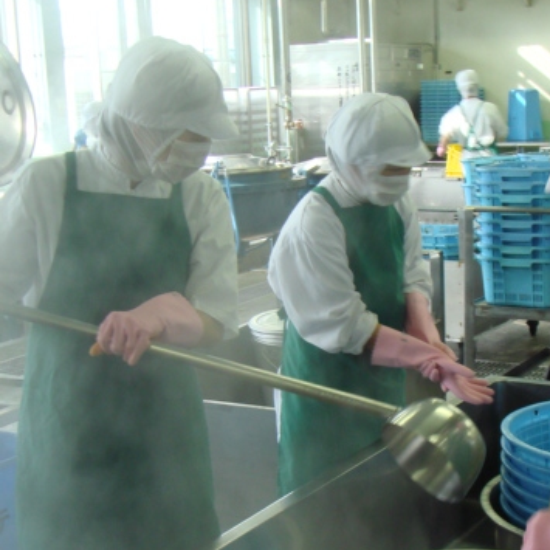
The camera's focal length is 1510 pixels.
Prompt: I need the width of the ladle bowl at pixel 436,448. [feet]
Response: Around 0.6 feet.

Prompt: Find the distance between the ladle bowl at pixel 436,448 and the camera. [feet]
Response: Around 9.1 feet.

